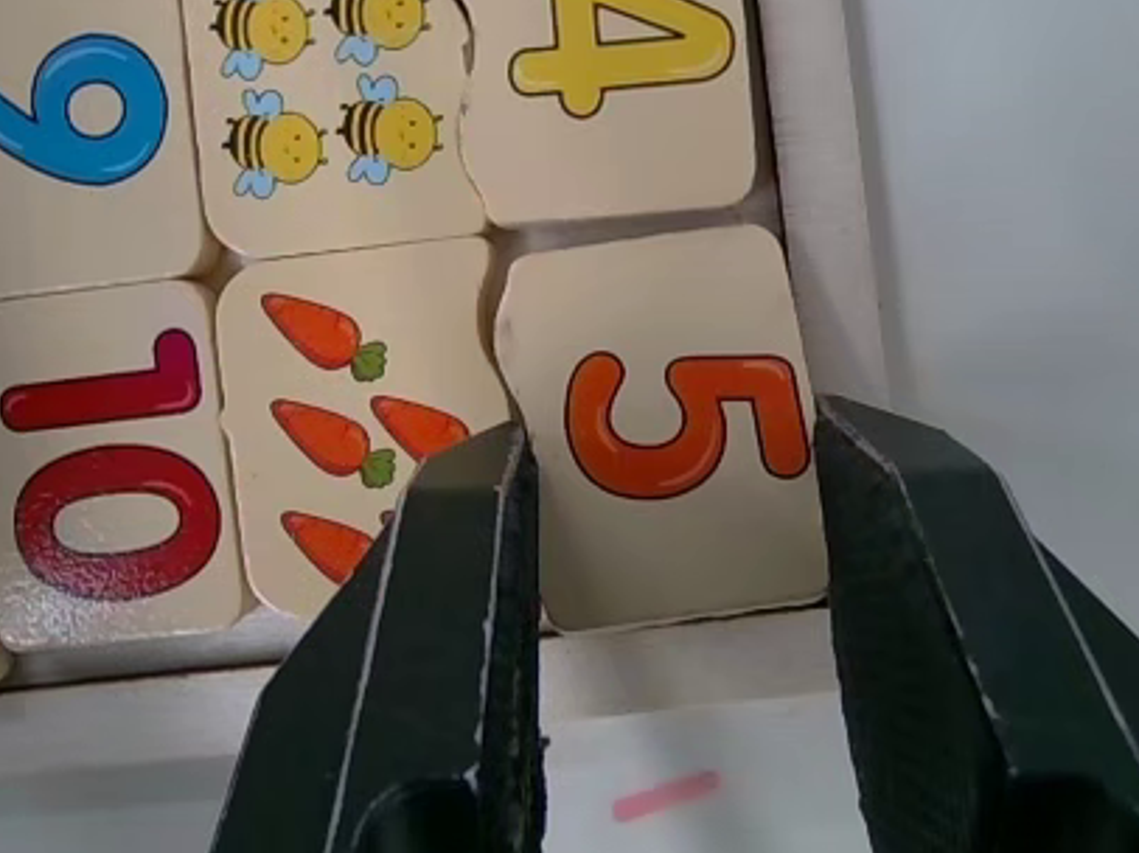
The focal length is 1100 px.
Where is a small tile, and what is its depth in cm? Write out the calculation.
Pixel: (649, 354)
Endpoints: (634, 242), (691, 617)
Size in the image = √((691 - 634)² + (617 - 242)²) = 379 px
Actual size ≈ 3.5 cm
Distance from the camera = focal length × actual size / size in the image = 1100 × 3.5 / 379 = 10.2 cm
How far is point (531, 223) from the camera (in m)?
0.11
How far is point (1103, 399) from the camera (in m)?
0.11
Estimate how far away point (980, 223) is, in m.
0.11
